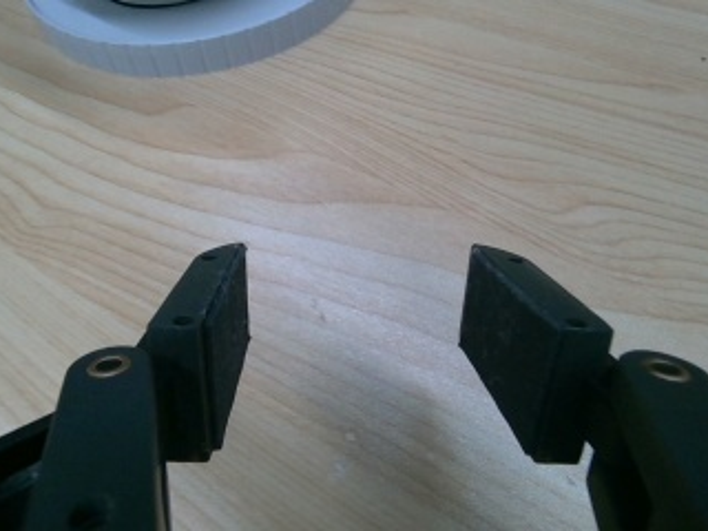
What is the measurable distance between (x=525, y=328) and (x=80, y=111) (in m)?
0.190

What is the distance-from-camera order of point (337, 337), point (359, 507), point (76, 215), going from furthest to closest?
point (76, 215) → point (337, 337) → point (359, 507)

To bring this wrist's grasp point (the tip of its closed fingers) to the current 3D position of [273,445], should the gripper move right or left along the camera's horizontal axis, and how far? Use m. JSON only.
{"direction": "left", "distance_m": 0.021}

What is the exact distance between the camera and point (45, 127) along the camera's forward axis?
0.602 feet

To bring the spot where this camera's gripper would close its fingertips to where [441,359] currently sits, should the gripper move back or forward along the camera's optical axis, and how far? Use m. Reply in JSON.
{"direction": "forward", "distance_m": 0.023}

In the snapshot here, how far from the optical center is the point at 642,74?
19.6 centimetres

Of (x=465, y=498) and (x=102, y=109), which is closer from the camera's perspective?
(x=465, y=498)

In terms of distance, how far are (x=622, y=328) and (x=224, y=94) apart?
163 mm

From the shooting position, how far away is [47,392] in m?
0.129

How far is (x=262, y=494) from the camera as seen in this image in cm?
11.7

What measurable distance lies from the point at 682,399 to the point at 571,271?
90 mm

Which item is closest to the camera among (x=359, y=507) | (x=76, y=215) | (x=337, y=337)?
(x=359, y=507)

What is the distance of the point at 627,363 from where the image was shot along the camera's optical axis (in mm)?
71

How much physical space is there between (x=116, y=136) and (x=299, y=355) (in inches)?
4.61

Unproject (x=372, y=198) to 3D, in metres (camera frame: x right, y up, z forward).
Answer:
(0.006, 0.023, 0.164)

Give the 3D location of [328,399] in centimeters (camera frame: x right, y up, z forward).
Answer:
(-0.7, -3.6, 13.0)

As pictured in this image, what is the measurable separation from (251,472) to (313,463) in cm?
1.6

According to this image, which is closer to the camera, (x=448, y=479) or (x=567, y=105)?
(x=448, y=479)

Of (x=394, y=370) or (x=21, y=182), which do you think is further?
(x=21, y=182)

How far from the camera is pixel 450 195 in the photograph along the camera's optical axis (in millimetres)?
165

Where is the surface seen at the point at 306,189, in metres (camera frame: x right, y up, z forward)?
(-0.017, 0.027, 0.167)

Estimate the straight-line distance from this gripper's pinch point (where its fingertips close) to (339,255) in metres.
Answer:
0.041

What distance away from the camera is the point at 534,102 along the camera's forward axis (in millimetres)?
188

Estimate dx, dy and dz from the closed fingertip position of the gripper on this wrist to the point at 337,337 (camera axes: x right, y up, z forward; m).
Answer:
(-0.005, -0.014, 0.026)

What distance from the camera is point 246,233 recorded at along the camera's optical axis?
15.7cm

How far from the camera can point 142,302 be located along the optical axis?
0.144 m

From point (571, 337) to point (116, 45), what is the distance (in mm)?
202
